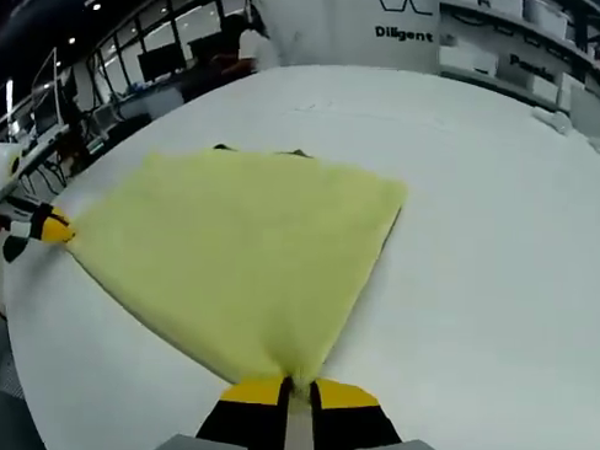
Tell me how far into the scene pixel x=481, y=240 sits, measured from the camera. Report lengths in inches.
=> That's 6.7 inches.
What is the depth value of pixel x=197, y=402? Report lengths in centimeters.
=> I'd say 10.8 centimeters.
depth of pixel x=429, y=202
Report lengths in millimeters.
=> Roughly 210 millimeters from the viewpoint.
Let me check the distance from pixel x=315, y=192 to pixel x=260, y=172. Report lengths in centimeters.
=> My estimate is 7.2 centimeters.
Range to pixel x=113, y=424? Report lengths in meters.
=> I'd say 0.092 meters.
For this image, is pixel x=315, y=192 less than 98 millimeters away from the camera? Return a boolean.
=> false
